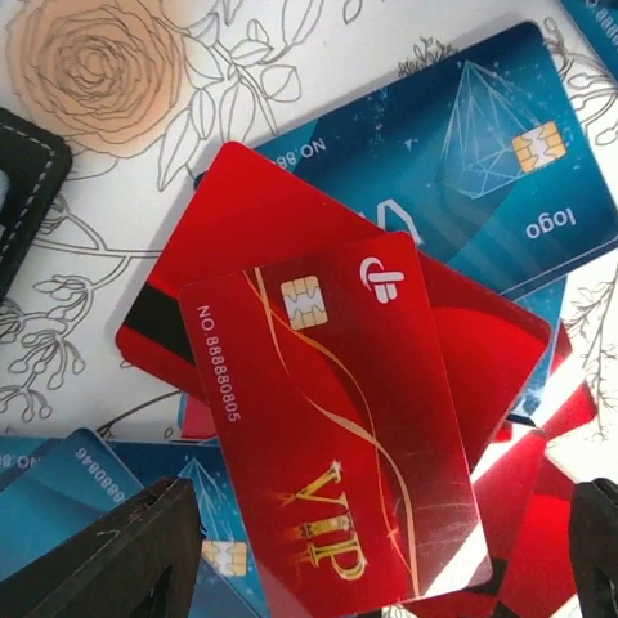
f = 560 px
In image terms, the vertical direction the card holder located at (23, 151) must move to reach the red card located at (312, 327) is down.
The sideways direction that takes the gripper away from the blue VIP card located at (456, 157) is left.
In this photo, the way the red card located at (312, 327) must go, left or right, to reach the blue VIP card located at (456, 157) is right.
The side of the image the card holder located at (23, 151) must move toward to reach the red card located at (312, 327) is the right.
Considering only the image's vertical axis, the way the blue VIP card located at (456, 157) lies from the red card located at (312, 327) is up.
